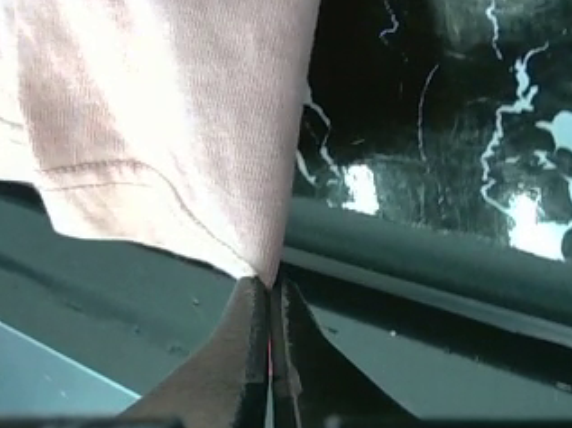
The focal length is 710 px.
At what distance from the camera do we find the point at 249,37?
13.5 cm

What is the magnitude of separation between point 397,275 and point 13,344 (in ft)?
1.158

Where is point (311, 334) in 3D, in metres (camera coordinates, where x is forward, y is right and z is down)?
(0.111, 0.004, 0.019)

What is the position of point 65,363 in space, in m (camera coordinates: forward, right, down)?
(0.426, -0.133, 0.090)

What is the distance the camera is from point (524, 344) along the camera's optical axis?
0.184 m

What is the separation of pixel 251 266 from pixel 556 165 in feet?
0.220

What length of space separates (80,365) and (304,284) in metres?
0.232

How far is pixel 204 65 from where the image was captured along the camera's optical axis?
0.463 feet

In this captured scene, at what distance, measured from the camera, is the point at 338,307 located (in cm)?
22.3

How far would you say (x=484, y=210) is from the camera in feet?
0.537

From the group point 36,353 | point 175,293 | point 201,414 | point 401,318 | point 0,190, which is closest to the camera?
point 201,414

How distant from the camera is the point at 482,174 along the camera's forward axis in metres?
0.157

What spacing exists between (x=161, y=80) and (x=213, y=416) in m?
0.090

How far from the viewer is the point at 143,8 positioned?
0.473 feet

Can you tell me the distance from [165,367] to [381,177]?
0.194 m

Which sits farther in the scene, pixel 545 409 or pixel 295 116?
pixel 545 409

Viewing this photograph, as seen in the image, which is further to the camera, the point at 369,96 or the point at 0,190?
the point at 0,190

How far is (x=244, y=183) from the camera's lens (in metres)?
0.148

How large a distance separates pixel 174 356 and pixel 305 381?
23.8cm

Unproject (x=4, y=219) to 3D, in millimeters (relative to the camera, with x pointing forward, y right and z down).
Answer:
(345, -139, 3)

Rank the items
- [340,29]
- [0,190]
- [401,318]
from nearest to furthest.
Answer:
[340,29]
[401,318]
[0,190]

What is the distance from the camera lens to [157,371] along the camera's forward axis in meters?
0.341

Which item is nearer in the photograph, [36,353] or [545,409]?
[545,409]
